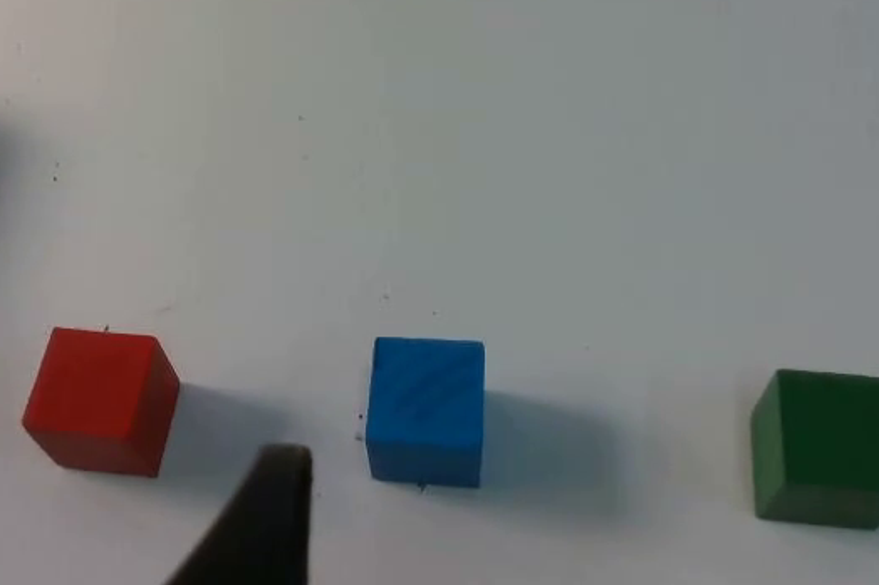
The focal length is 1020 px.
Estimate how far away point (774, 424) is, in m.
0.43
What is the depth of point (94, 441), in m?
0.45
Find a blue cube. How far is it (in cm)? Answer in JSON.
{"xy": [425, 409], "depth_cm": 43.3}
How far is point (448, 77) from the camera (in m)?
0.60
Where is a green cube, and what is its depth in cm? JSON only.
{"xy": [819, 424], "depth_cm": 41.5}
